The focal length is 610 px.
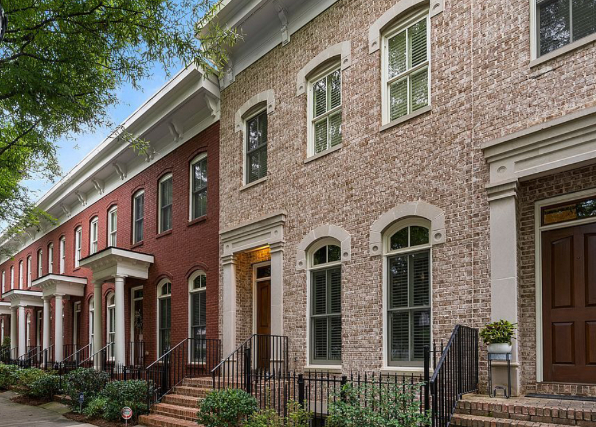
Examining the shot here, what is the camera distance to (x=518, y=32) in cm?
861

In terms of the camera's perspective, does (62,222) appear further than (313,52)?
Yes

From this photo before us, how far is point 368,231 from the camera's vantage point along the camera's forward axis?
35.6ft

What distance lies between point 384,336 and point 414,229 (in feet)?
6.12

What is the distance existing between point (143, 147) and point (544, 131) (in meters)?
9.35

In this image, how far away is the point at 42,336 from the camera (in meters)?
29.2

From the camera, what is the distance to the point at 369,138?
1101 centimetres

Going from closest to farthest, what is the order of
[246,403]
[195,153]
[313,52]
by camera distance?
1. [246,403]
2. [313,52]
3. [195,153]

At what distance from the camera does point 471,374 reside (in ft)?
27.4

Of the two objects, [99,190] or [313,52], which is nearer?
[313,52]

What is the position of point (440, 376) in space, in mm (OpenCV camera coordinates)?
(1759, 2005, 7578)

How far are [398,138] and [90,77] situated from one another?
18.6ft

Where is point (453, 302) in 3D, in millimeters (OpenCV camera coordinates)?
(2325, 1326, 9153)

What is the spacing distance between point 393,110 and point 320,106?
2231 mm

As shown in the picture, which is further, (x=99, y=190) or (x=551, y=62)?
(x=99, y=190)

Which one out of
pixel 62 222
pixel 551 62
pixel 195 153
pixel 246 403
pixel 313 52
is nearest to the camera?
pixel 551 62

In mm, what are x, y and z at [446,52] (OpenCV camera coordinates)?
(2385, -2585, 9726)

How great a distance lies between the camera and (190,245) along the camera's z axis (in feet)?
54.4

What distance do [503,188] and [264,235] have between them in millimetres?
6230

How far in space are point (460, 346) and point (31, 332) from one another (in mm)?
28547

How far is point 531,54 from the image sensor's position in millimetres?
8427

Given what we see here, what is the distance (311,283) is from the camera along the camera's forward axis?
12.2m

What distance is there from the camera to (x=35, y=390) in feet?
57.0
